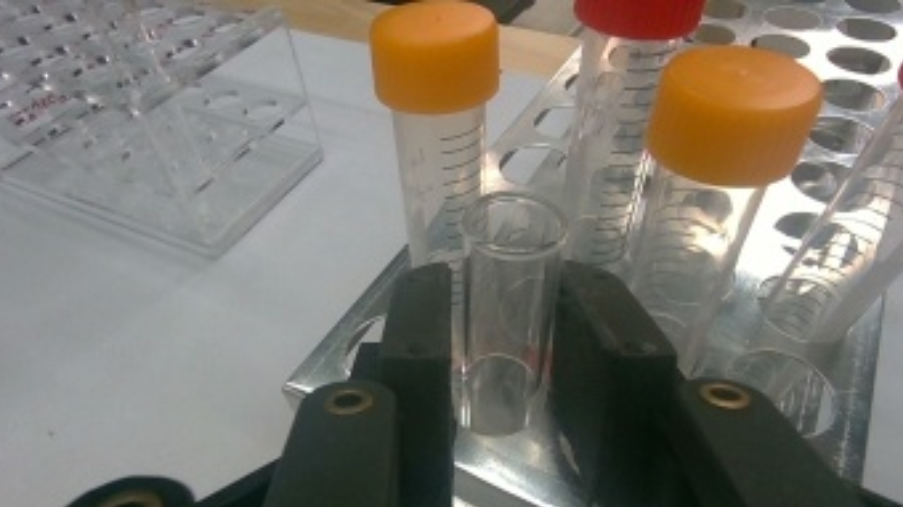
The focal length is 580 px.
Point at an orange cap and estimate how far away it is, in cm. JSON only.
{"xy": [431, 38], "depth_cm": 8.7}
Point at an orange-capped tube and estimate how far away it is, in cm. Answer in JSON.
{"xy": [737, 104], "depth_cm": 7.2}
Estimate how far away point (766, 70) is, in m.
0.076
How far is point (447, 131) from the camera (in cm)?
9.6
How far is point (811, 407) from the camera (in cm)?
10.4
